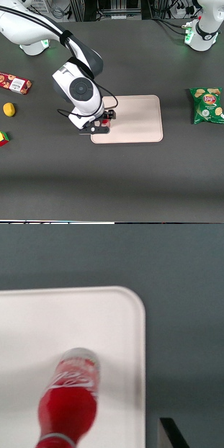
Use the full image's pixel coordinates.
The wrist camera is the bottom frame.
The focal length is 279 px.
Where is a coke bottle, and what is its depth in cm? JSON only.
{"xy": [66, 429], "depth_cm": 17.4}
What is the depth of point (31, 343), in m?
0.33
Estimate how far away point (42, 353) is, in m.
0.33
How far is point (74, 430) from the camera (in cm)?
17.8
